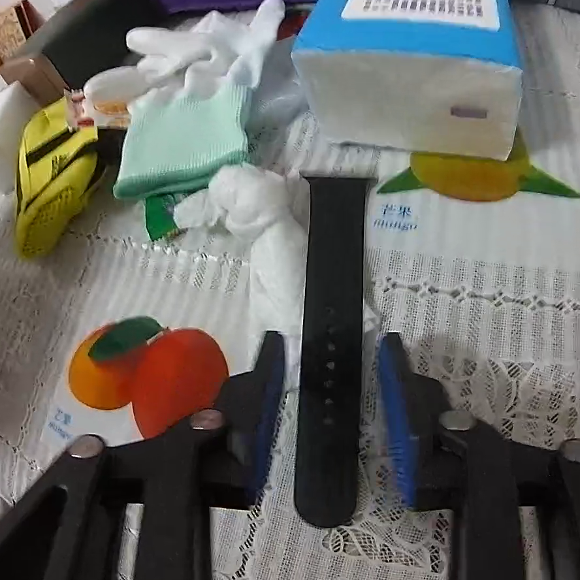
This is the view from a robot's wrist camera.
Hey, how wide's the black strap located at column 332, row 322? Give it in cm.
About 2 centimeters.
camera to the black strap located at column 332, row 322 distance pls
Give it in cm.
About 13 centimeters.
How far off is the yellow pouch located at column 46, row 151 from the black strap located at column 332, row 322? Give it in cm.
About 22 centimeters.
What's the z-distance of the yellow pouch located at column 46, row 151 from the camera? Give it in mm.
About 206 millimeters.
